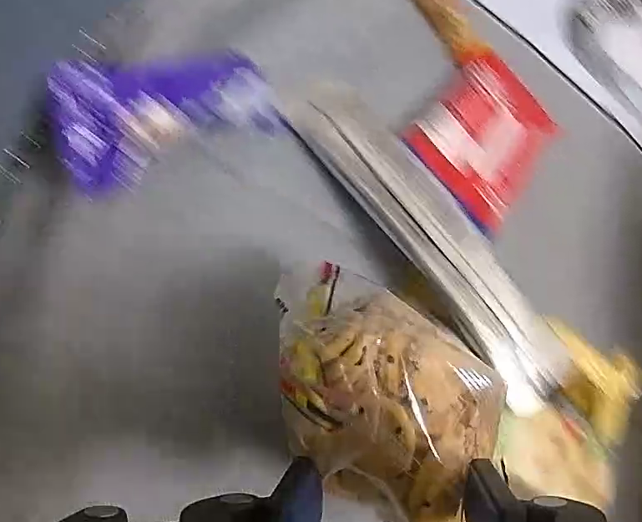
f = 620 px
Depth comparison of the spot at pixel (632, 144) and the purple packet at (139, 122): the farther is the spot at pixel (632, 144).
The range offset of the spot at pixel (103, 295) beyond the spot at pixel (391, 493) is 2.5 inches.
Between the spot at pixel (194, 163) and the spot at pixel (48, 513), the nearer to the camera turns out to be the spot at pixel (48, 513).
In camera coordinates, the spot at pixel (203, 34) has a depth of 10.0 inches.
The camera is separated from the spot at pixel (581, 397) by 10.0 inches.
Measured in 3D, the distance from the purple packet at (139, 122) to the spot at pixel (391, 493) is 4.7 inches.
